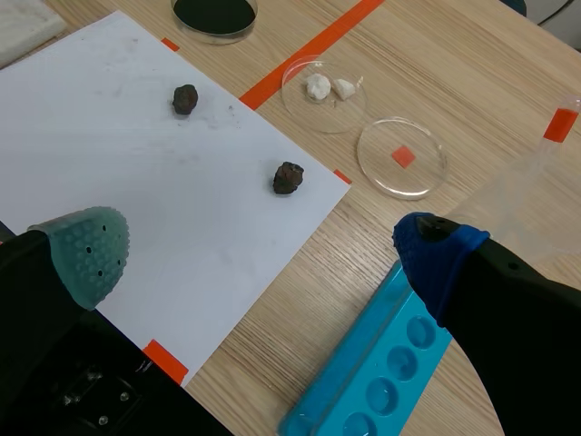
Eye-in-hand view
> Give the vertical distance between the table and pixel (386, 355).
7.3 centimetres
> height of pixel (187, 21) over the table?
0.0 centimetres
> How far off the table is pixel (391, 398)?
7.0 centimetres
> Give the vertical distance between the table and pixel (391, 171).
0.0 centimetres
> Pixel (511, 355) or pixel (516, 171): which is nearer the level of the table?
pixel (516, 171)
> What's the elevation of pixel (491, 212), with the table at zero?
6.1 centimetres
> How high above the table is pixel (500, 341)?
20.4 centimetres
